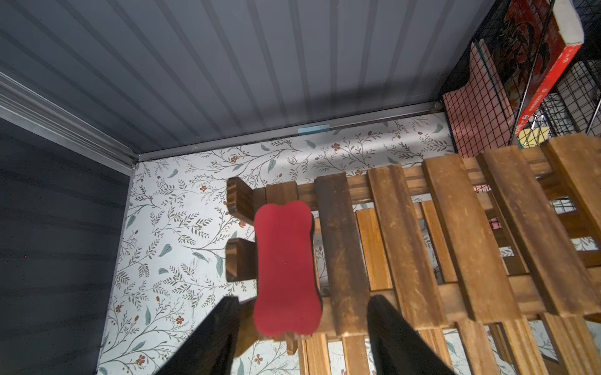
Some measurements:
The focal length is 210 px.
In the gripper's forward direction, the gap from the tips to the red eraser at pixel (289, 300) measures 16 mm.
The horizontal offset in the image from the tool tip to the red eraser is 6 mm left.
